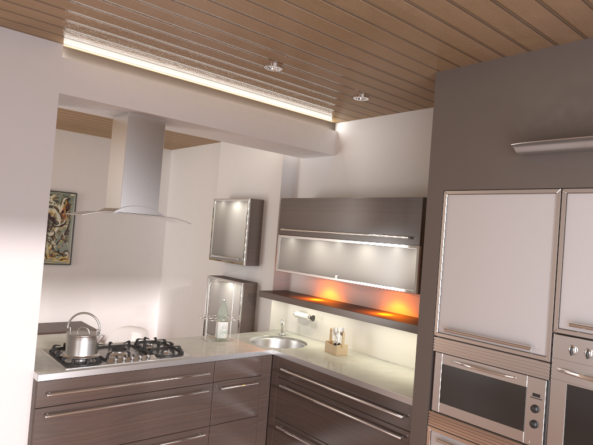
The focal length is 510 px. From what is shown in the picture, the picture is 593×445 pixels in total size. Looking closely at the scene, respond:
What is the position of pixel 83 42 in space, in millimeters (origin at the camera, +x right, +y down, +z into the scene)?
(-1154, -972, 2777)

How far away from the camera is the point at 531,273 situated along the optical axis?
2.34 metres

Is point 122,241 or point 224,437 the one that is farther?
point 122,241

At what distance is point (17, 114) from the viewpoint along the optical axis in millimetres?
2694

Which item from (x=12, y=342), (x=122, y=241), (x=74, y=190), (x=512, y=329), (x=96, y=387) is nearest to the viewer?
(x=512, y=329)

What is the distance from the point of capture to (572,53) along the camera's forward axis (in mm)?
2271

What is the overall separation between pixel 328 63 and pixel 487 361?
5.70 ft

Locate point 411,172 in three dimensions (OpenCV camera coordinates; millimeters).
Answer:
(812, -350, 3626)

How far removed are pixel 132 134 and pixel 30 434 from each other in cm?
178

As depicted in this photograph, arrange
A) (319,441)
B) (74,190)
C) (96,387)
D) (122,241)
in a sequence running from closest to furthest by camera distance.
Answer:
(96,387) < (319,441) < (74,190) < (122,241)

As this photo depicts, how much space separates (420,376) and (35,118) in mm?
2482

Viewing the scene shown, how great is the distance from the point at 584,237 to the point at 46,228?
2666 mm

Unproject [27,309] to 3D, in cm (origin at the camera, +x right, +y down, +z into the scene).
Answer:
(-144, 47, 276)

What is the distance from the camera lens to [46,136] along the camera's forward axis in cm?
279

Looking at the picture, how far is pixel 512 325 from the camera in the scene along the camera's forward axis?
2392 millimetres

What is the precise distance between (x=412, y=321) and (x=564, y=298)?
1181 millimetres

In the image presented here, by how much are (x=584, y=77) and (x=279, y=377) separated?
266 cm

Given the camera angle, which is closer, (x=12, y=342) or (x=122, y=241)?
(x=12, y=342)

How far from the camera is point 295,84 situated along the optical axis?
3.24 metres

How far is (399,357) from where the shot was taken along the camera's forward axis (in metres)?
3.58

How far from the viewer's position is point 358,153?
158 inches

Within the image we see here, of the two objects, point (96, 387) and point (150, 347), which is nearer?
point (96, 387)

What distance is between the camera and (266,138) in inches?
148
